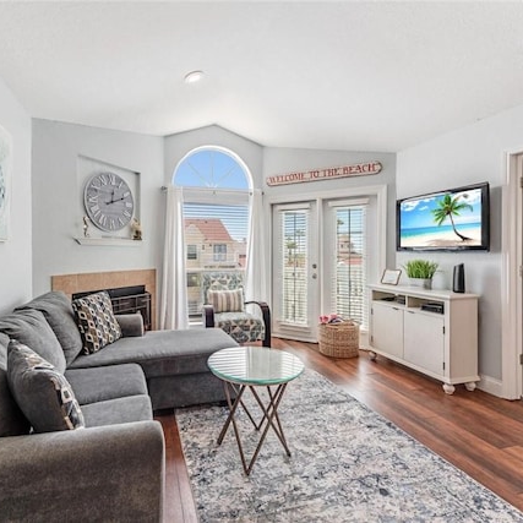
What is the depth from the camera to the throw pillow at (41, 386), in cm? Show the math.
Edges: (14, 339), (60, 431)
True size across the line of sight ≈ 34.4 cm
Size in pixels = √((60 − 14)² + (431 − 339)²) = 103 px
Focal length ≈ 350 px
Distance = focal length × true size ÷ size in pixels = 350 × 34.4 ÷ 103 = 116.9 cm
